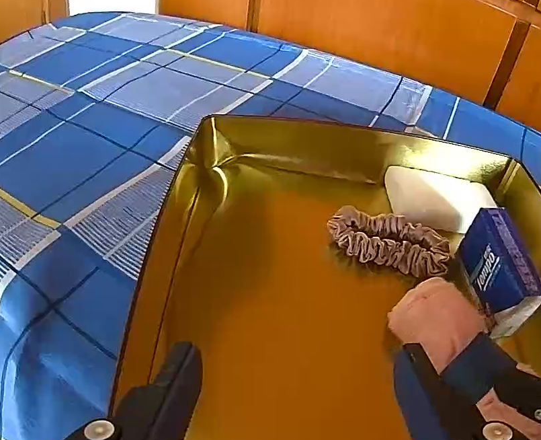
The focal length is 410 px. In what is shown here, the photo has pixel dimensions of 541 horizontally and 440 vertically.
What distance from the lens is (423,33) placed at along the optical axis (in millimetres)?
492

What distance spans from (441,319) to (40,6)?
1849mm

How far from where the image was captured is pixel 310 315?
9.75 inches

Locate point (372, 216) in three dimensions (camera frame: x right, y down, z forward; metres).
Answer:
(0.079, -0.003, 0.314)

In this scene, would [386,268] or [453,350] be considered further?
[386,268]

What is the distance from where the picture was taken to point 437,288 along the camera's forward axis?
21.8 centimetres

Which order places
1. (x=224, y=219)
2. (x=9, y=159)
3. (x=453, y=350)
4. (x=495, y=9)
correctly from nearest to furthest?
(x=453, y=350) < (x=224, y=219) < (x=9, y=159) < (x=495, y=9)

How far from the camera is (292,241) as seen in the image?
29.0 centimetres

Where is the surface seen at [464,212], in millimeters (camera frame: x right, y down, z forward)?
(152, -7, 301)

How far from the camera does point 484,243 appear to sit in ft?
0.795

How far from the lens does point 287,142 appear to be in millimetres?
331

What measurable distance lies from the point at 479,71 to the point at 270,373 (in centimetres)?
47.7

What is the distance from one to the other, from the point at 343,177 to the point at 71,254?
22.2cm

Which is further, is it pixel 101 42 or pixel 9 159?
pixel 101 42

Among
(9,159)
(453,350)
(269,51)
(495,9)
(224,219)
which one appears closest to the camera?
(453,350)

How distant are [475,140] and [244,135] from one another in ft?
0.894

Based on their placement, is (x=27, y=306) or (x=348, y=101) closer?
(x=27, y=306)

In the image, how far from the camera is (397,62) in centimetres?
53.5

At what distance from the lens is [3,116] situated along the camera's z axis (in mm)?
386

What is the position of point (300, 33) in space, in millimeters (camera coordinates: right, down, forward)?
(43, -285, 586)

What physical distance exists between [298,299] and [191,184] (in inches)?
4.36

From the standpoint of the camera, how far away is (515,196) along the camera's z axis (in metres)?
0.313

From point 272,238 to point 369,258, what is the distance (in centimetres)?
6.9
